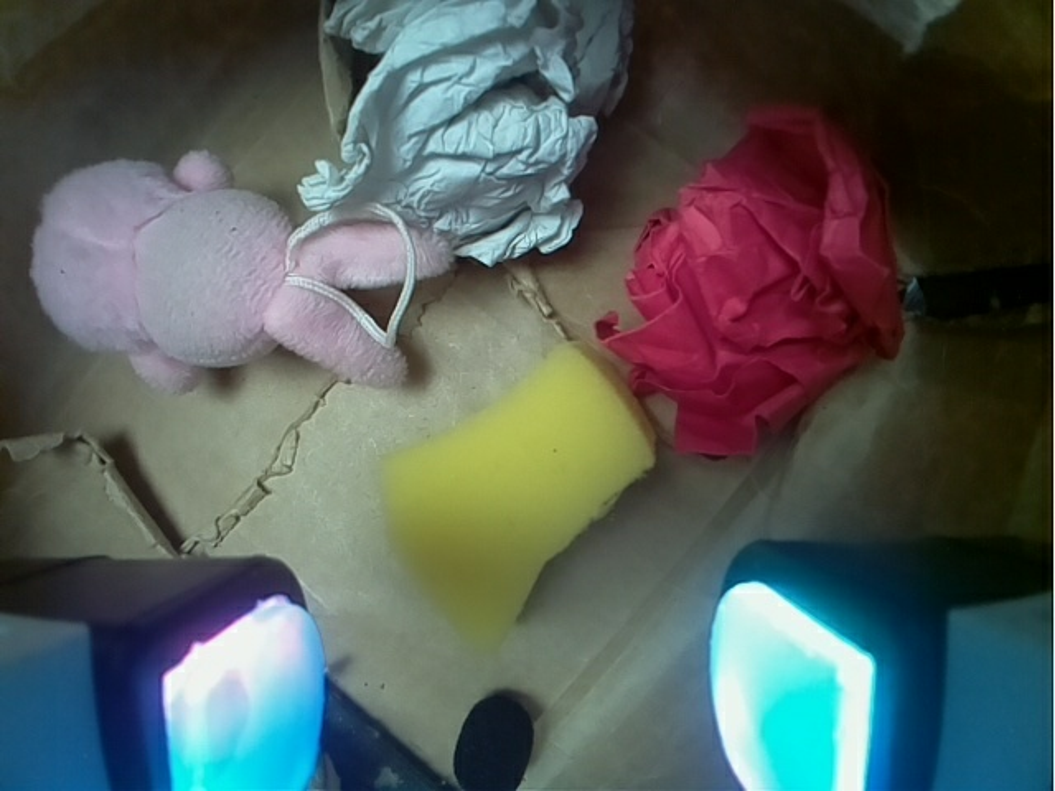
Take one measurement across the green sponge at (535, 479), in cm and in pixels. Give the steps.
True size ≈ 5.3 cm
Edge pixels: (414, 574), (637, 401)
Apparent size = √((637 - 414)² + (574 - 401)²) = 282 px
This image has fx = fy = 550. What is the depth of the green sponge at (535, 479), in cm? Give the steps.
Depth = focal length · true size / apparent size = 550 · 5.3 / 282 = 10.3 cm
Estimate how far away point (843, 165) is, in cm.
7.7
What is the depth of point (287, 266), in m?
0.106
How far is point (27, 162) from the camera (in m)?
0.123
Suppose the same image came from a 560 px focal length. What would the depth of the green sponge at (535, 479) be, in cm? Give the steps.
Depth = focal length · true size / apparent size = 560 · 5.3 / 282 = 10.5 cm
